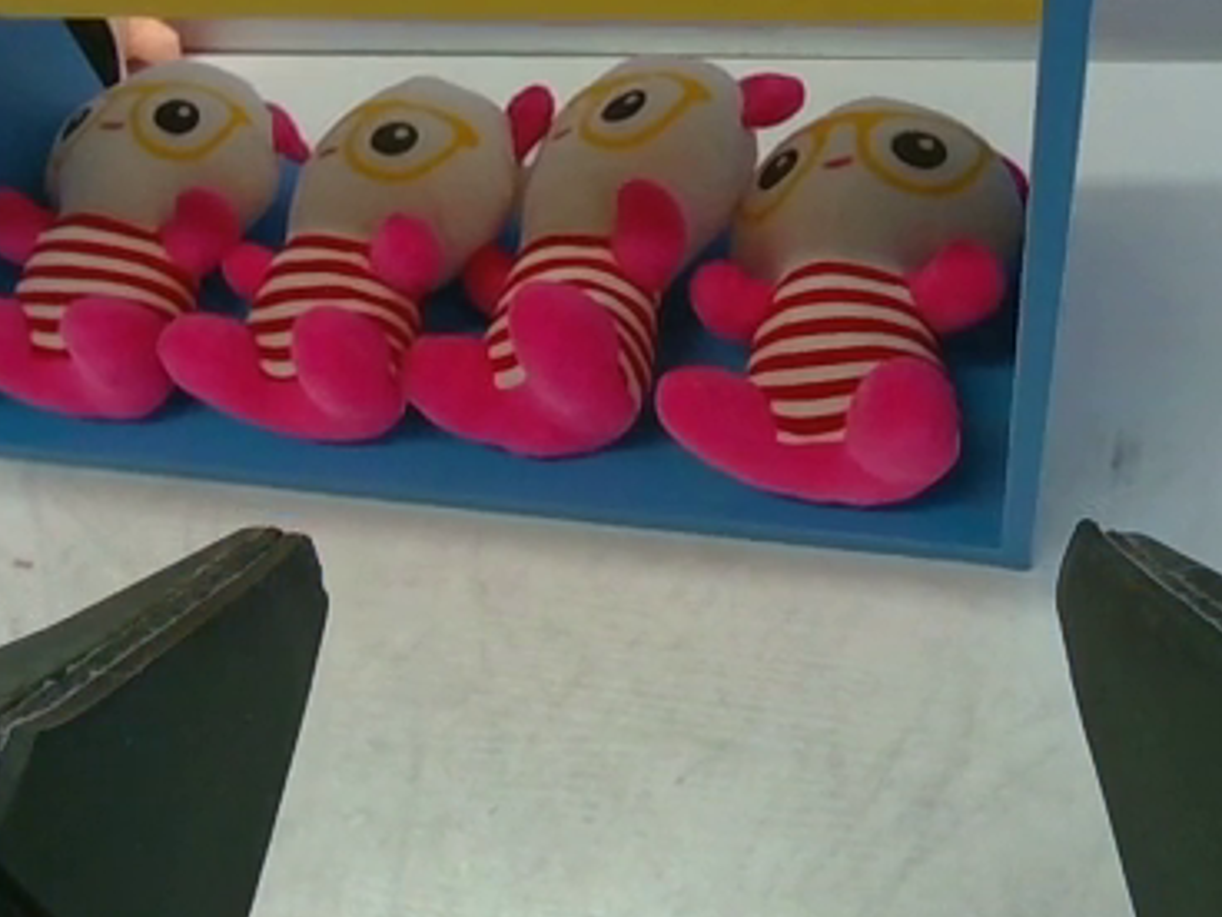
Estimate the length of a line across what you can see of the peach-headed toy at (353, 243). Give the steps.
Physical span ≈ 17.3 cm
Edge pixels: (256, 422), (443, 82)
Apparent span = sqrt((443 - 256)^2 + (422 - 82)^2) = 388 px
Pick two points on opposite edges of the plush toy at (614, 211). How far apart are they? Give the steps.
Physical span ≈ 18.4 cm
Edge pixels: (494, 443), (693, 60)
Apparent span = sqrt((693 - 494)^2 + (443 - 60)^2) = 432 px
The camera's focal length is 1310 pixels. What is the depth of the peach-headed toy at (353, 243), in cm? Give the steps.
Distance = focal length * physical span / apparent span = 1310 * 17.3 / 388 = 58.4 cm
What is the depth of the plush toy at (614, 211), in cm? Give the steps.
Distance = focal length * physical span / apparent span = 1310 * 18.4 / 432 = 55.8 cm
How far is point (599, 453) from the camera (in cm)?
55.8
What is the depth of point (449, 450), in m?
0.572
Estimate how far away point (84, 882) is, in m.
0.094
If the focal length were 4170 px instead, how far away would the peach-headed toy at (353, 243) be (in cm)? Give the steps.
Distance = focal length * physical span / apparent span = 4170 * 17.3 / 388 = 185.9 cm
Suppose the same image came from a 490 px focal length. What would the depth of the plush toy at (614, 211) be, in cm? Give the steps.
Distance = focal length * physical span / apparent span = 490 * 18.4 / 432 = 20.9 cm
